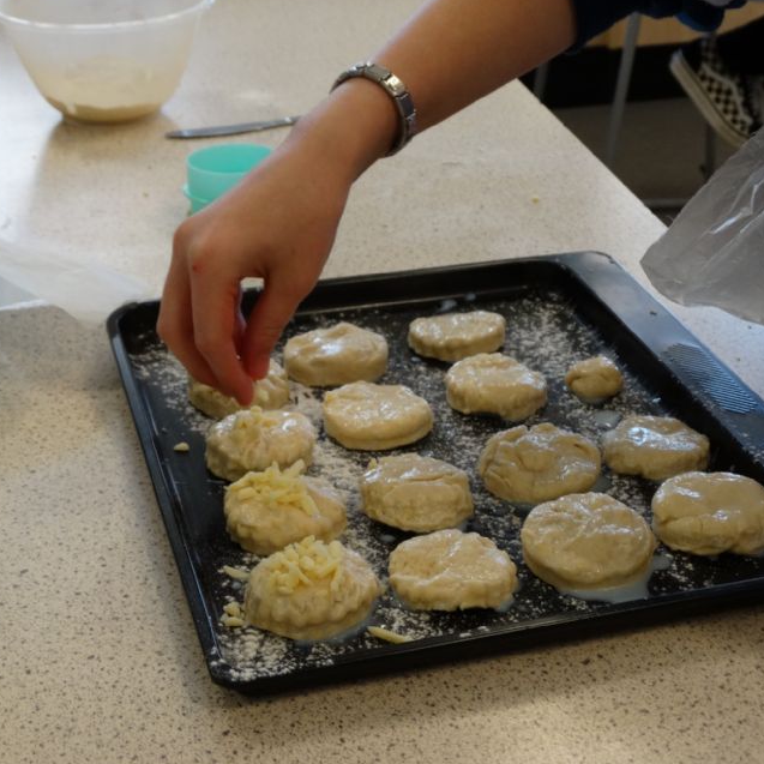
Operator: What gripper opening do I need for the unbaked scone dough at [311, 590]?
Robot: approx. 7 cm
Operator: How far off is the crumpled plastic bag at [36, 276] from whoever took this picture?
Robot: approx. 120 cm
